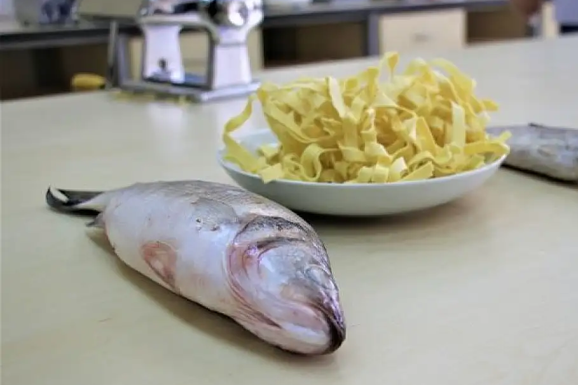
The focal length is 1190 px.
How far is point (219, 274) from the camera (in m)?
0.76
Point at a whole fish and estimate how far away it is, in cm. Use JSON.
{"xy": [224, 256], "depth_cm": 76.1}
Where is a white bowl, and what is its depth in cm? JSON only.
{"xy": [355, 192], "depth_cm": 90.1}
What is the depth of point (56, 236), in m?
0.96
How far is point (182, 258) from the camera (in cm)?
78.7
